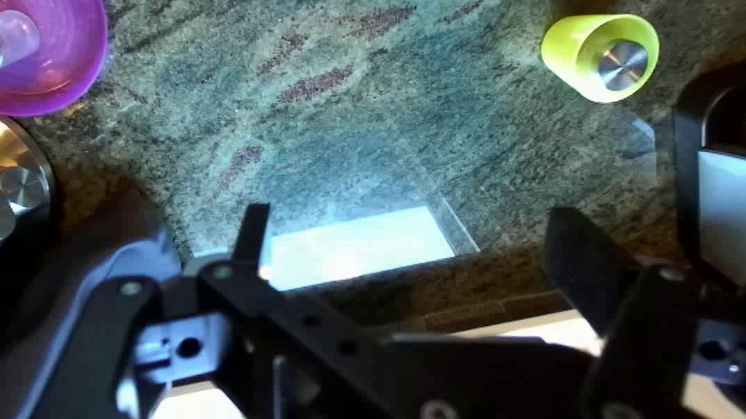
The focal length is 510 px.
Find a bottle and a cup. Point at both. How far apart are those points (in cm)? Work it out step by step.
Bottle: pixel (623, 65), depth ≈ 43.8 cm
Cup: pixel (568, 50), depth ≈ 47.0 cm
Difference across the image ≈ 3.8 cm
Depth difference = 47.0 − 43.8 = 3.2 cm
Distance = √(difference across the image² + depth difference²) = √(3.8² + 3.2²) = 5.0 cm
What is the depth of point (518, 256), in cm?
62.6
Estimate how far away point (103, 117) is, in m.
0.527
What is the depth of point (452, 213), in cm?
59.7
